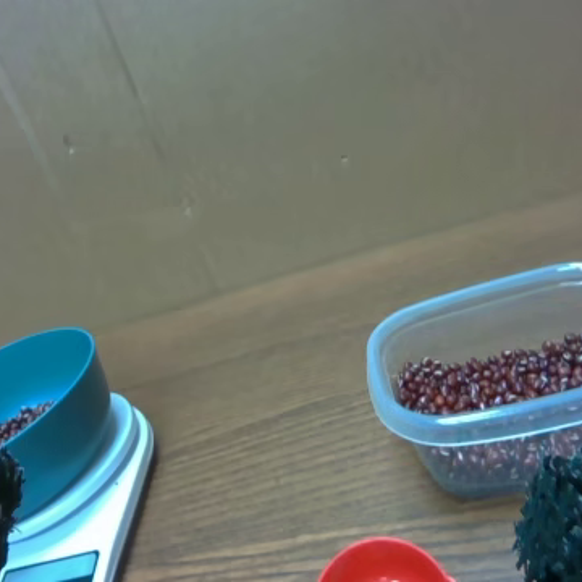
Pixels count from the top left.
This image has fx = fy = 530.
### Q: lateral offset of the red measuring scoop at [377, 558] from the end effector's fingertips. (Unit: cm)
4.6 cm right

### So is the blue bowl at [44, 369] left of the fingers, or right of them?
Left

### How far is it, along the gripper's heading, from the fingertips to the red measuring scoop at [377, 558]? (Unit: cm)
9.9 cm

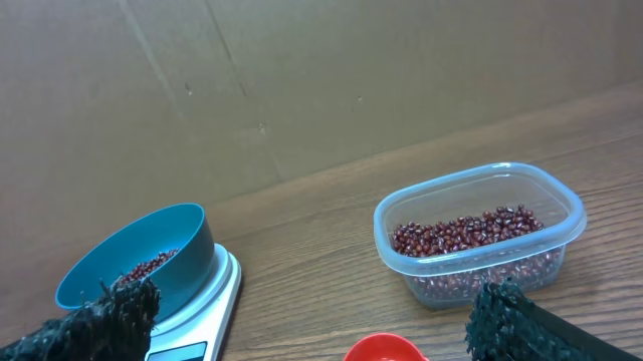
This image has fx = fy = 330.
### Q: lateral offset of the red measuring scoop at [380, 346] from the end effector's fingertips. (Unit: cm)
4.6 cm right

### So is the blue bowl at [173, 229] left of the fingers, or right of them?
Left

### How far is it, along the gripper's heading, from the fingertips to the blue bowl at [173, 229]? (Unit: cm)
30.2 cm

